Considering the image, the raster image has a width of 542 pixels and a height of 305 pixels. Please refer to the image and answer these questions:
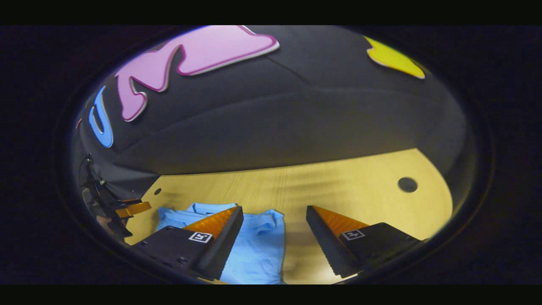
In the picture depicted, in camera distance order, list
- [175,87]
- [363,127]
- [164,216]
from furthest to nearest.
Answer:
[164,216], [363,127], [175,87]

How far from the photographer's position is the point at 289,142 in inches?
11.70

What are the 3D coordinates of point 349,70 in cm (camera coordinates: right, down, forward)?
(12.3, -15.2, 14.7)

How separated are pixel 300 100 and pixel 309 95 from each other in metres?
0.019

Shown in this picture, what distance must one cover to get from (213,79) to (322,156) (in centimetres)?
31.6

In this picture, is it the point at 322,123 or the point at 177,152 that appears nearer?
the point at 322,123

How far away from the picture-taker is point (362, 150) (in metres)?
0.306

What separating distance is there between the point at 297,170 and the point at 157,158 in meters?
0.508

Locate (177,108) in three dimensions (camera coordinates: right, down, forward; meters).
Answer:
(-0.195, -0.112, 0.215)

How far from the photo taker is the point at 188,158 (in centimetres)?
37.4

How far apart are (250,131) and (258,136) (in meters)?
0.021

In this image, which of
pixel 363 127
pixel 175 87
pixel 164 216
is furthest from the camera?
pixel 164 216

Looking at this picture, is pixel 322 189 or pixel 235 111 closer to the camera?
pixel 235 111

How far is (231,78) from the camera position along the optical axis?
175 mm

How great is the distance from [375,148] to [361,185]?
131mm

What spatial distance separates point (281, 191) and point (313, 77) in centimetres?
28.8

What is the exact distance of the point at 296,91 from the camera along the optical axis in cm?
19.4

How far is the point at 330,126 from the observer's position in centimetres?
25.0

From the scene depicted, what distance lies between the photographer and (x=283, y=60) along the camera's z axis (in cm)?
15.1

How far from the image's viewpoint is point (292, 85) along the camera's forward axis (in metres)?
0.186

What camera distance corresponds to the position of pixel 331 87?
180mm

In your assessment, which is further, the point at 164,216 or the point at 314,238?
the point at 164,216

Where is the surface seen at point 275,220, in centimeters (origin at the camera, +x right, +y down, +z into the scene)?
(0.8, 15.4, 25.2)
